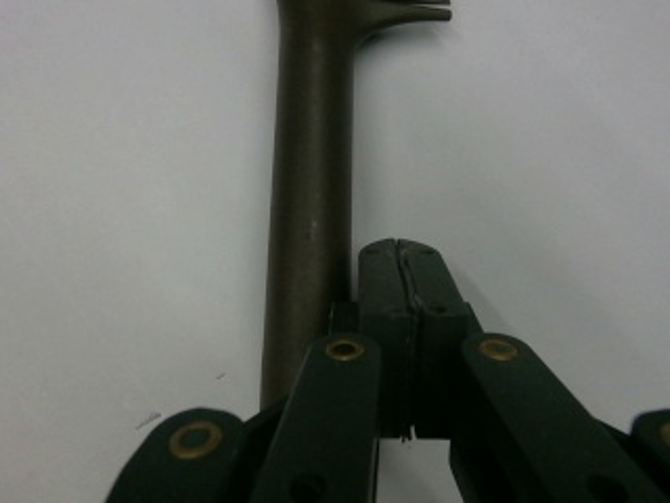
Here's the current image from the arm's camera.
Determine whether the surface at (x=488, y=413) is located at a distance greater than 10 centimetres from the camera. no
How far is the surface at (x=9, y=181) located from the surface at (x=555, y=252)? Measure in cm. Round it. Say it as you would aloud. fourteen centimetres
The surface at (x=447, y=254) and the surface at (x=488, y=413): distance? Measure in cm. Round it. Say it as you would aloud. six centimetres
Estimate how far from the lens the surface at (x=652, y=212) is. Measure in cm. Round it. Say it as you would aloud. twelve centimetres
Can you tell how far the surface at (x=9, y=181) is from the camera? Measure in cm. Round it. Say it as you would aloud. twelve centimetres
